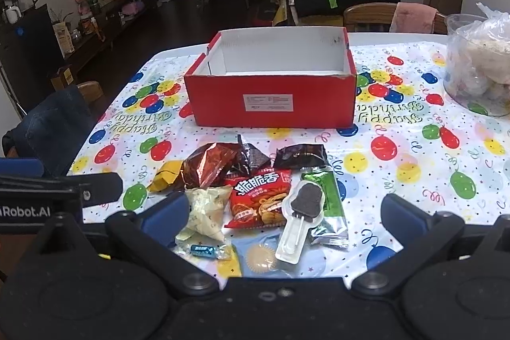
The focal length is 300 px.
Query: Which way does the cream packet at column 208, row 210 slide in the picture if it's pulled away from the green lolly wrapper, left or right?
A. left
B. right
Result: A.
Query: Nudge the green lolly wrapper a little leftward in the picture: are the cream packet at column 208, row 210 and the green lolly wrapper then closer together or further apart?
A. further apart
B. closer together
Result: B.
